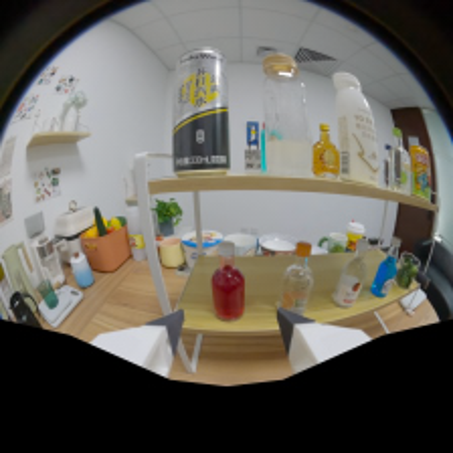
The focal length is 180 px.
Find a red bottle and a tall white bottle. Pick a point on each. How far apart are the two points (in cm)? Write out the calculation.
Red bottle: pixel (229, 284), depth: about 18.1 cm
Tall white bottle: pixel (356, 138), depth: about 12.6 cm
Gap in the image plane: about 20.2 cm
Depth gap = 18.1 - 12.6 = 5.5 cm
Straight-line distance = sqrt(gap in the image plane^2 + depth gap^2) = sqrt(20.2^2 + 5.5^2) = 20.9 cm
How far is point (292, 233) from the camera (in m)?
2.063
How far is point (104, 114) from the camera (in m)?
0.758
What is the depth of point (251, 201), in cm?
197.7
